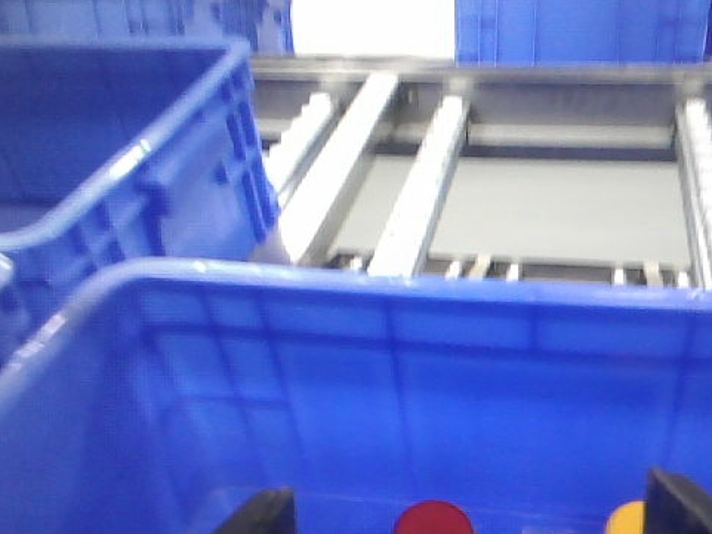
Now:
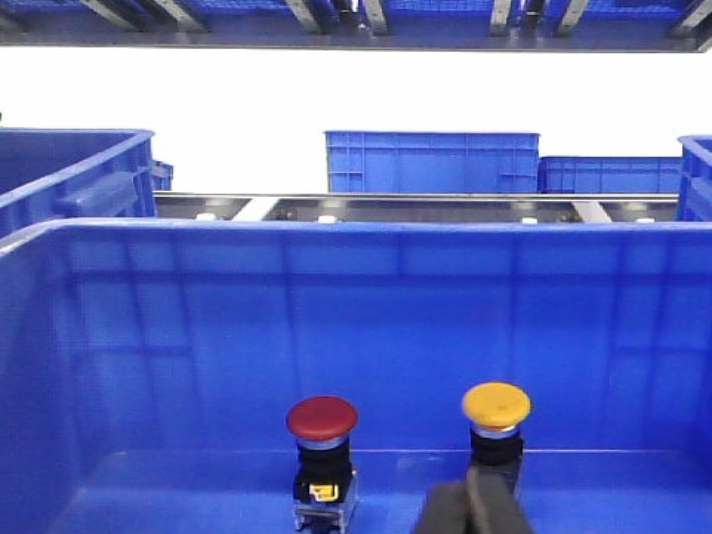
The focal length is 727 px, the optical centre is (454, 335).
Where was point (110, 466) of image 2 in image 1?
[211, 508]
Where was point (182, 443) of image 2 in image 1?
[285, 483]
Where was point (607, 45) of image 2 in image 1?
out of view
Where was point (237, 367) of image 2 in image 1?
[339, 423]
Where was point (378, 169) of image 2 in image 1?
[513, 9]
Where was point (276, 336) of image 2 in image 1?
[382, 399]
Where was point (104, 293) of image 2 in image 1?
[187, 345]
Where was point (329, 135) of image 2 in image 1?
out of view
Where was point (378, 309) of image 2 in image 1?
[504, 382]
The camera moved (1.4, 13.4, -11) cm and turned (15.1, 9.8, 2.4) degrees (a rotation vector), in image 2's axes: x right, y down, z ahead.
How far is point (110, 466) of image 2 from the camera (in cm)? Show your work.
In image 1: (211, 508)
Lens distortion: small
Corrected for the turn = (211, 508) rotated by (-15.1, -9.8, -2.4) degrees = (38, 771)
Disparity in y = 771 - 466 = 305 px
Pixels from centre = 771 - 335 = 436 px
Depth = (focal length · move down - pixels from centre · move ahead) / disparity = (727 · 13.4 - 436 · (-11)) / 305 = (9741.8 - (-4796)) / 305 = 14537.8 / 305 = 47.7 cm
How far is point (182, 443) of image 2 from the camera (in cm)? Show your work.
In image 1: (285, 483)
Lens distortion: small
Corrected for the turn = (285, 483) rotated by (-15.1, -9.8, -2.4) degrees = (133, 727)
Disparity in y = 727 - 443 = 284 px
Pixels from centre = 727 - 335 = 392 px
Depth = (focal length · move down - pixels from centre · move ahead) / disparity = (727 · 13.4 - 392 · (-11)) / 284 = (9741.8 - (-4312)) / 284 = 14053.8 / 284 = 49.5 cm
